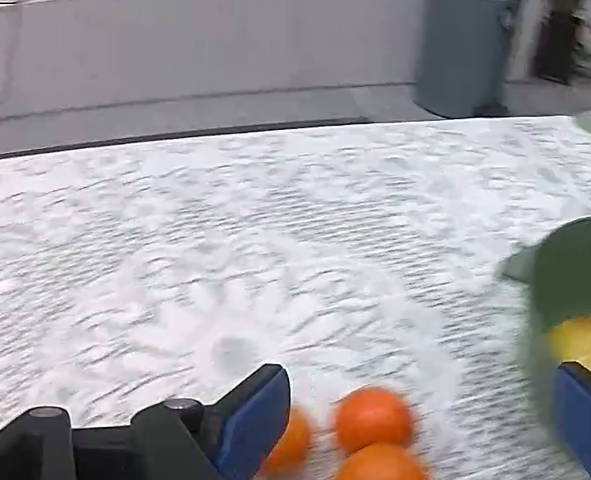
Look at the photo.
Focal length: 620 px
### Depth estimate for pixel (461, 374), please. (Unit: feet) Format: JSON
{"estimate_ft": 1.2}

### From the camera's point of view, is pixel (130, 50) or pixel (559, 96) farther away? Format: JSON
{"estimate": "pixel (559, 96)"}

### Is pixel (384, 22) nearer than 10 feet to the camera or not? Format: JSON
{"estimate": true}

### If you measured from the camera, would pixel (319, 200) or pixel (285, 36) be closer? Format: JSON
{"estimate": "pixel (319, 200)"}

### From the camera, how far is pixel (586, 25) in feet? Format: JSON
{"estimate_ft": 6.2}

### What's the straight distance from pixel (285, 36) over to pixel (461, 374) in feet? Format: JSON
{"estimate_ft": 4.6}

